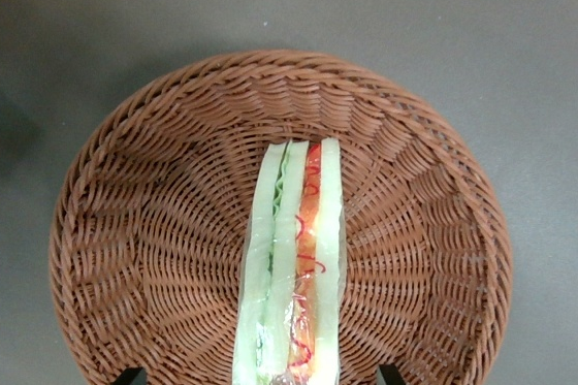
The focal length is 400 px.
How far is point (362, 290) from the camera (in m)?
0.278
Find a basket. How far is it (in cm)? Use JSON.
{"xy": [139, 228], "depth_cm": 27.6}
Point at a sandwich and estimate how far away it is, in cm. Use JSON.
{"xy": [292, 280], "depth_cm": 19.1}
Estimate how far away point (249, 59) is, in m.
0.221
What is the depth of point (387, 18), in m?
0.259
